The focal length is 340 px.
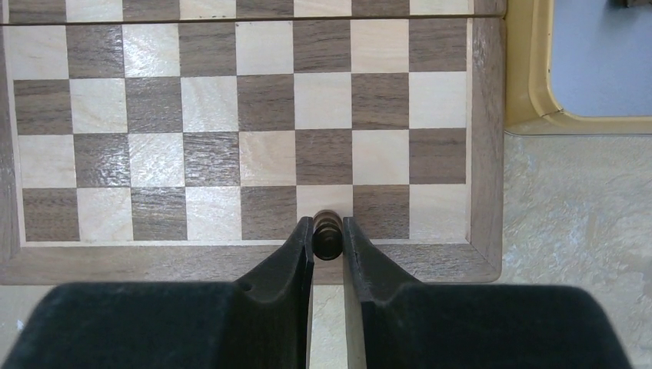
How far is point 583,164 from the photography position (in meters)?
0.204

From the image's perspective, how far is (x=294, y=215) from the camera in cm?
18.3

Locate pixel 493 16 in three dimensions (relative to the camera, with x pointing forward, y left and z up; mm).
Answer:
(175, -85, 92)

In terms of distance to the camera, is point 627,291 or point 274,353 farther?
point 627,291

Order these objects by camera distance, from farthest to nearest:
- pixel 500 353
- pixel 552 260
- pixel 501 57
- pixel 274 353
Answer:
pixel 552 260
pixel 501 57
pixel 274 353
pixel 500 353

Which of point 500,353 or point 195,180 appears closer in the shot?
point 500,353

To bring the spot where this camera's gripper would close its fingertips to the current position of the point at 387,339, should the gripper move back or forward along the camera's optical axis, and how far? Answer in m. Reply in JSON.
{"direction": "back", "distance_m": 0.103}

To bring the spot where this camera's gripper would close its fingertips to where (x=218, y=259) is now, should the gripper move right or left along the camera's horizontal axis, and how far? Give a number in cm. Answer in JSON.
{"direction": "left", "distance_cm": 6.1}

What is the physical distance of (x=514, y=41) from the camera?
17.2 cm

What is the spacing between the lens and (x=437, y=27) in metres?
0.175

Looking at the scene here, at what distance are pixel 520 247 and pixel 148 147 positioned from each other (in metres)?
0.228

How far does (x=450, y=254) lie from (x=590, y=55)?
147mm

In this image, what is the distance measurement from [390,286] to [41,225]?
208 mm

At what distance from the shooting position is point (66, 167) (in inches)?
7.19

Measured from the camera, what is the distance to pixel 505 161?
0.205m

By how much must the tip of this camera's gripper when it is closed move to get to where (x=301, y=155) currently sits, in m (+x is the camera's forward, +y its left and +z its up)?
(0.031, 0.015, 0.034)

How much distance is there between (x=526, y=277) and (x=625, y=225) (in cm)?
6.9

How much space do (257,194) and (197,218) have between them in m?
0.036

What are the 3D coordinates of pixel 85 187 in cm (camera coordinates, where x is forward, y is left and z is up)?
(18.3, 13.7, 0.2)

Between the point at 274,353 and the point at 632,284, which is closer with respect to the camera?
the point at 274,353

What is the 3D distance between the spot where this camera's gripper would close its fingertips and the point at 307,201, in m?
0.036

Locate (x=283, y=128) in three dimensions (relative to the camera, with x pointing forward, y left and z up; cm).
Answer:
(18.0, 2.6, 3.3)

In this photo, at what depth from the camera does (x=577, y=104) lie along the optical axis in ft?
0.648

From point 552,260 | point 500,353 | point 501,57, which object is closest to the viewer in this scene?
point 500,353

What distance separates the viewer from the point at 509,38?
0.578 ft

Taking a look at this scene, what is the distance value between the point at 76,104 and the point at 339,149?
14.6 centimetres

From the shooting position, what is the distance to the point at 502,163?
0.590 feet
